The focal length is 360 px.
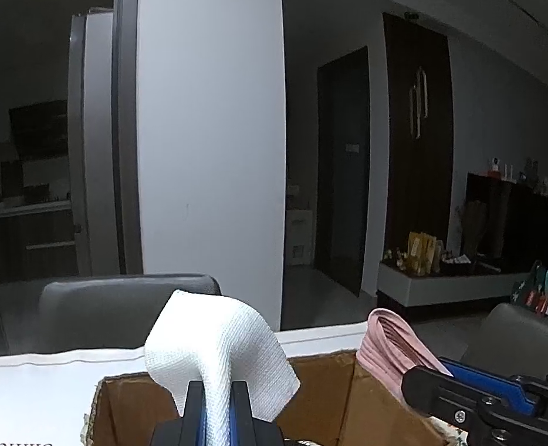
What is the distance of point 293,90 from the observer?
3.680 meters

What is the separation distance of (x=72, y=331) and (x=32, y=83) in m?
3.268

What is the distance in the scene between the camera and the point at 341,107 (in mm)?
3175

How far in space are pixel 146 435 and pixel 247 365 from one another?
0.681ft

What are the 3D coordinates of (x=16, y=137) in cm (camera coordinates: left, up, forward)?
(240.0, 97.2, 279.0)

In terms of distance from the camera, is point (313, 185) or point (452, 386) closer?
point (452, 386)

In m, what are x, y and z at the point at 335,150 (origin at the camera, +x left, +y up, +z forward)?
(-0.591, 0.692, 3.351)

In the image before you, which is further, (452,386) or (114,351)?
(114,351)

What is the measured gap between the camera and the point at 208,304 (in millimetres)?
136

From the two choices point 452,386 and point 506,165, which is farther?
point 506,165

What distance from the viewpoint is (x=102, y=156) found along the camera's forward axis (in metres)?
1.355

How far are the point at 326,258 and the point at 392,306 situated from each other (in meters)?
1.169

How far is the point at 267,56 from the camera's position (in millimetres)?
1386

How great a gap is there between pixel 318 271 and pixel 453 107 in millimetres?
2089

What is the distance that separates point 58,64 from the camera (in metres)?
2.770

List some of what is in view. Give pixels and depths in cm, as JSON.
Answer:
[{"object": "cardboard box", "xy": [391, 430], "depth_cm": 24.8}, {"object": "tablecloth", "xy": [10, 445], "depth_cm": 28.9}, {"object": "white cloth", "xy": [221, 365], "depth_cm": 11.1}]

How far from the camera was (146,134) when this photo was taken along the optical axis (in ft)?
4.198

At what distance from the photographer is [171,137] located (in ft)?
4.305
